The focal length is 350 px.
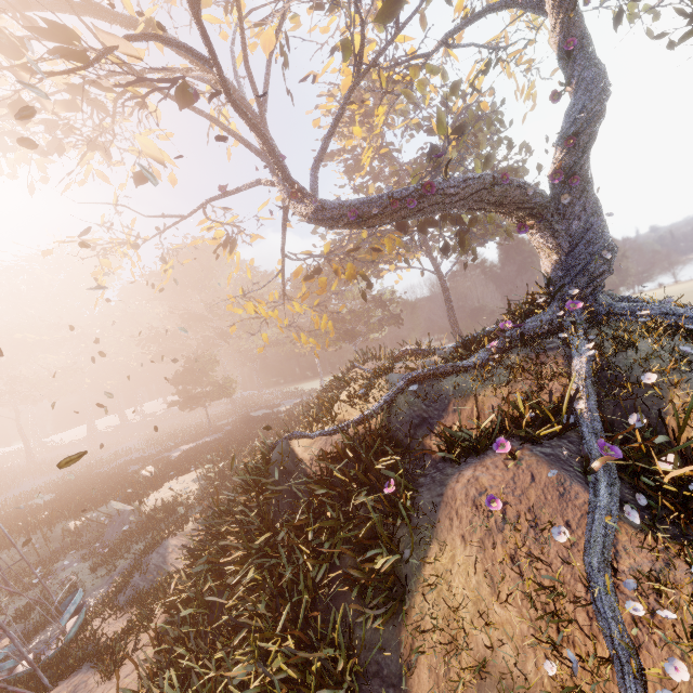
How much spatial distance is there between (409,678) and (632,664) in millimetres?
3326

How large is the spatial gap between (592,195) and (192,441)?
1536 inches

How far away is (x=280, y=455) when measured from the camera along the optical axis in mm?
9023

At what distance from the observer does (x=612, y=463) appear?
18.9 feet

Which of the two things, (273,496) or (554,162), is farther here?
(554,162)

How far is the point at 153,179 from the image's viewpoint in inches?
216

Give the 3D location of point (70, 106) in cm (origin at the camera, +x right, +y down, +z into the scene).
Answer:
(-1101, -958, 1384)

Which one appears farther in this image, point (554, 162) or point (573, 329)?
point (554, 162)

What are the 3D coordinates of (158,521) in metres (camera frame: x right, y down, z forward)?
(-9.46, 8.81, 17.45)

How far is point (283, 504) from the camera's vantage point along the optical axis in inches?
334

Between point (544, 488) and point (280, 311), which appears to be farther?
point (280, 311)

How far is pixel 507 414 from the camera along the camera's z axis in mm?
7043

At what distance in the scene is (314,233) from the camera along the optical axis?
33.1 m

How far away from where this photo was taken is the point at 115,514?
1905cm

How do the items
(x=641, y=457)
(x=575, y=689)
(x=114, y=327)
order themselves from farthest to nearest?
(x=114, y=327) > (x=641, y=457) > (x=575, y=689)

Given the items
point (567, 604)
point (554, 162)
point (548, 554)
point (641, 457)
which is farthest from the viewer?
point (554, 162)

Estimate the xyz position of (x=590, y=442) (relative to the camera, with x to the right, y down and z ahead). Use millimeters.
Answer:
(4413, 1732, 6262)

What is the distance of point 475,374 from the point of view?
357 inches

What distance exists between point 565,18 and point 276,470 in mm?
15120

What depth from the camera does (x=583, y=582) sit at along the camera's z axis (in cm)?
447

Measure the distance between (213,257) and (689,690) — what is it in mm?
55749

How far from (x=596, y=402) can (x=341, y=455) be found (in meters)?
5.45

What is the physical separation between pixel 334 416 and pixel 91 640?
940 centimetres
